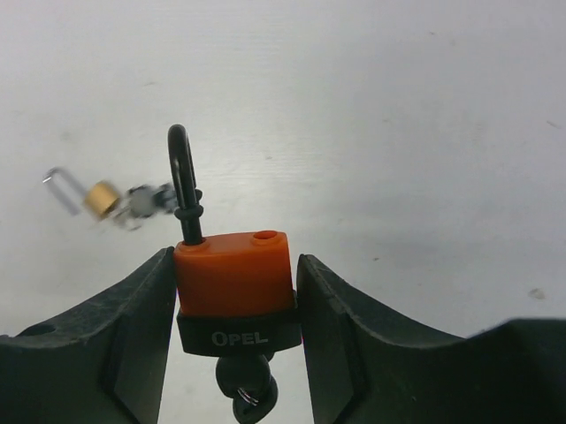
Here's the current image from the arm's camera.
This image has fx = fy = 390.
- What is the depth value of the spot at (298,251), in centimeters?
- 35.6 centimeters
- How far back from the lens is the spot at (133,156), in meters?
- 0.366 meters
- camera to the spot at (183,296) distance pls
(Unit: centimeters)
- 13.3 centimeters
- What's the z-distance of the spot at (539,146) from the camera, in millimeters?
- 335 millimeters
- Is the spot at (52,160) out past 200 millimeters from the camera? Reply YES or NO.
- YES
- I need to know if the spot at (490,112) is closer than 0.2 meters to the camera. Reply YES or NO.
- NO
